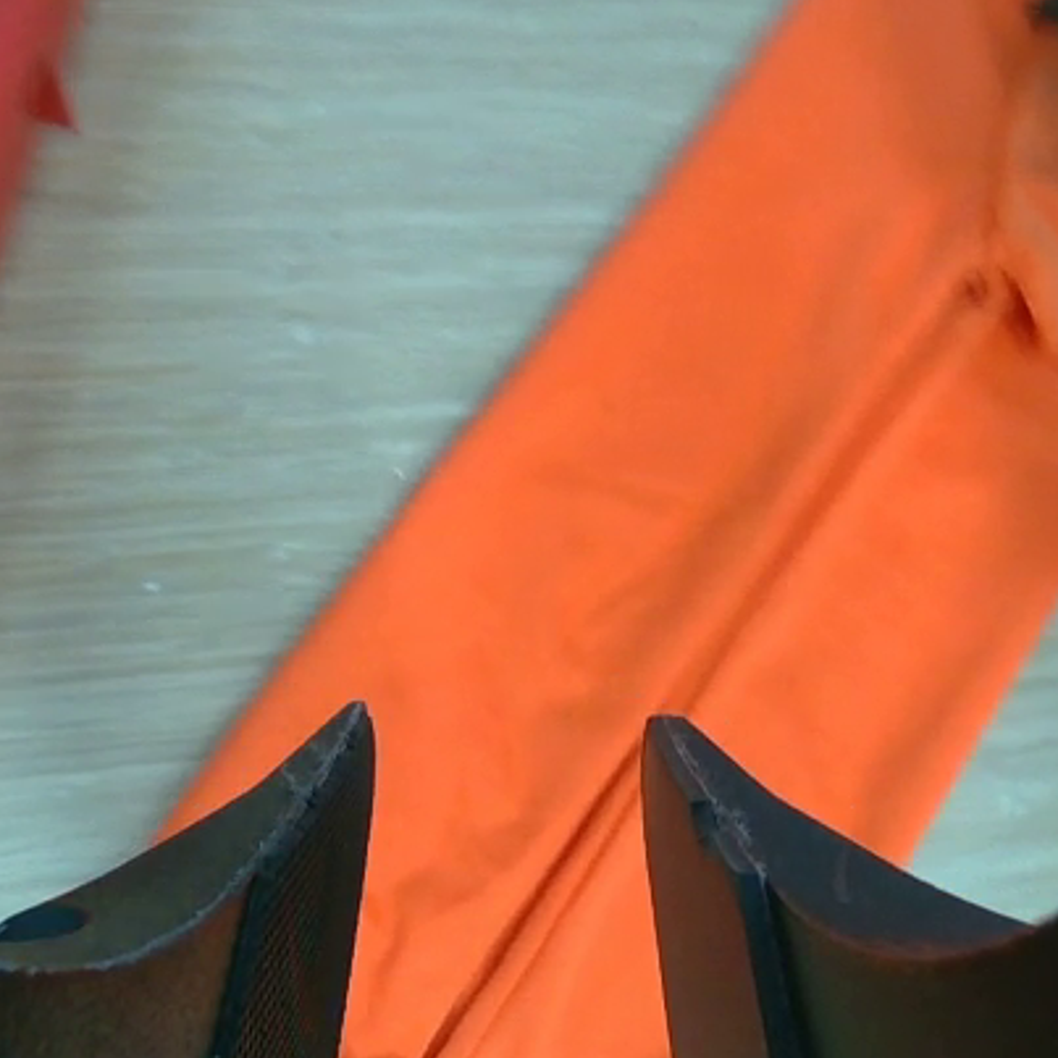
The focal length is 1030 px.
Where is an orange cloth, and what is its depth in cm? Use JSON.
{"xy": [788, 486], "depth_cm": 37.4}
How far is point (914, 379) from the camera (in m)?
0.385
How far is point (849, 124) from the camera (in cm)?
39.2
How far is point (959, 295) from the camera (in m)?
0.392
